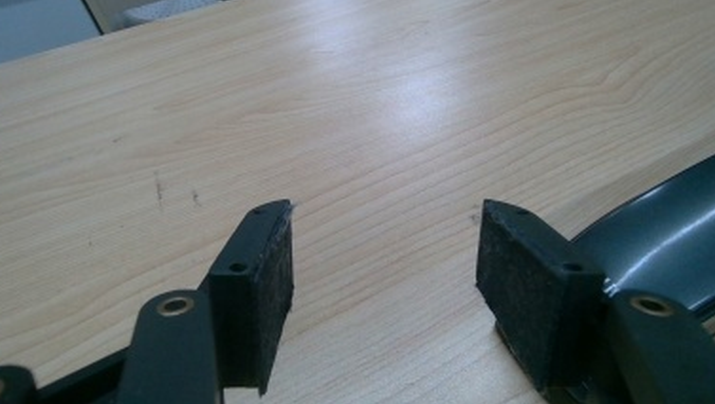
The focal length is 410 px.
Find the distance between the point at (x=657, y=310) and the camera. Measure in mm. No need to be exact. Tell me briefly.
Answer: Roughly 68 mm.
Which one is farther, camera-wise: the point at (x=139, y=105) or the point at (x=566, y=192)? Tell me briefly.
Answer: The point at (x=139, y=105).
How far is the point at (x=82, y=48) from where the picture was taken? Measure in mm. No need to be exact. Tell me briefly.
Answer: Depth: 411 mm.
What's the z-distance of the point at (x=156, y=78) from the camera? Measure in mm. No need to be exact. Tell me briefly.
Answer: 356 mm from the camera.
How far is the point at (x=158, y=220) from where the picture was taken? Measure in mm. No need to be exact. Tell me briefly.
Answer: Its depth is about 241 mm.
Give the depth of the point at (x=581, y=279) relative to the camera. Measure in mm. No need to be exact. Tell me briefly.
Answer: The point at (x=581, y=279) sits about 70 mm away.
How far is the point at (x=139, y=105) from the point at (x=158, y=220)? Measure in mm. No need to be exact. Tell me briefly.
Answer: Estimated: 138 mm.
